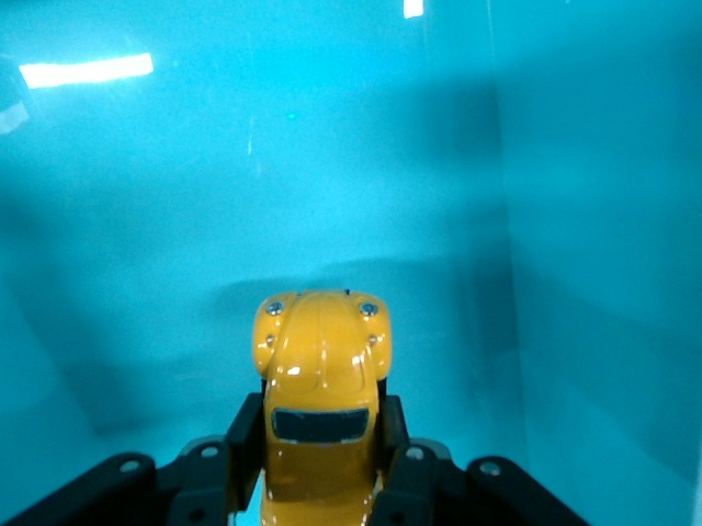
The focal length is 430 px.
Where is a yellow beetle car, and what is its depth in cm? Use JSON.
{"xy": [323, 342], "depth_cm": 13.9}
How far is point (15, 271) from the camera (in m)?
0.176
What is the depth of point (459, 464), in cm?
24.5
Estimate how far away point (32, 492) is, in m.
0.168
